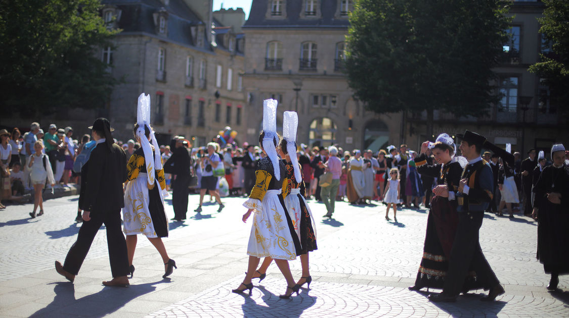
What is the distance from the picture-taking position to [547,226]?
8.10 metres

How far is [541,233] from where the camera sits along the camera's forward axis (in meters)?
8.11

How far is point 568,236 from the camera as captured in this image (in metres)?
7.91

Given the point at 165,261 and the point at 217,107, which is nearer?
the point at 165,261

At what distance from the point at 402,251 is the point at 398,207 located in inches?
411

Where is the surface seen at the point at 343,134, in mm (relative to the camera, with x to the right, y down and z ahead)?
(4153, -1772, 43344)

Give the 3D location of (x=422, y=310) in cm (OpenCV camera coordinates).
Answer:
(144, 158, 639)

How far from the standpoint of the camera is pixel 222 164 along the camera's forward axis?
17625 millimetres

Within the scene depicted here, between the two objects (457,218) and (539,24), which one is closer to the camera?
(457,218)

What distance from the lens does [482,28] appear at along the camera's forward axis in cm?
3102

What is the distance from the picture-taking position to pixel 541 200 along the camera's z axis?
326 inches

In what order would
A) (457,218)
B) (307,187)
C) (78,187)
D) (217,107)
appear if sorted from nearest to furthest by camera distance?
(457,218) < (78,187) < (307,187) < (217,107)

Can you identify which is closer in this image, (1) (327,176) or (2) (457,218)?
(2) (457,218)

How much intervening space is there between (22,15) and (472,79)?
2639 cm

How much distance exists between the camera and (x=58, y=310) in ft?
19.6

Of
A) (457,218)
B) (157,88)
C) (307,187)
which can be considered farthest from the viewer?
(157,88)

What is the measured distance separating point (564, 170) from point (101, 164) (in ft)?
19.7

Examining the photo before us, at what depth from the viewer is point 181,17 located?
5125cm

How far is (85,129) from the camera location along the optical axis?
155 ft

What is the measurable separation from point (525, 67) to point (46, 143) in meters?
31.4

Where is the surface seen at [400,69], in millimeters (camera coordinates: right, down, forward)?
(6153, -4770, 32531)

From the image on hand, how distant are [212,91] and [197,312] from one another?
49983 mm

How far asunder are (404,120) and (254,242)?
3562cm
